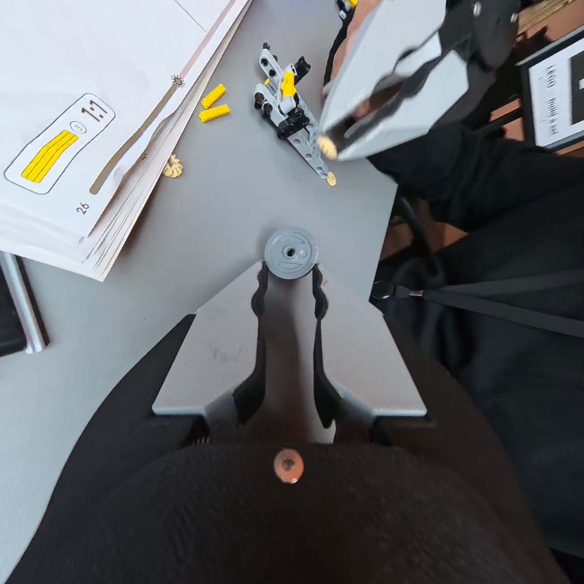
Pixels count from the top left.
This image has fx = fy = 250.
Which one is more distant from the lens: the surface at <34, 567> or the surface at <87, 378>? The surface at <87, 378>
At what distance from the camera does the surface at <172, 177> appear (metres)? 0.122 m
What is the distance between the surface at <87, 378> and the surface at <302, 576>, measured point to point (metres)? 0.090 m
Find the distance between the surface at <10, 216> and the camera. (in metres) 0.073 m
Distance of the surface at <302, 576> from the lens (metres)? 0.038 m
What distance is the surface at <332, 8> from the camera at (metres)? 0.296 m
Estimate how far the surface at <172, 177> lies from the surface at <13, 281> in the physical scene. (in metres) 0.074 m
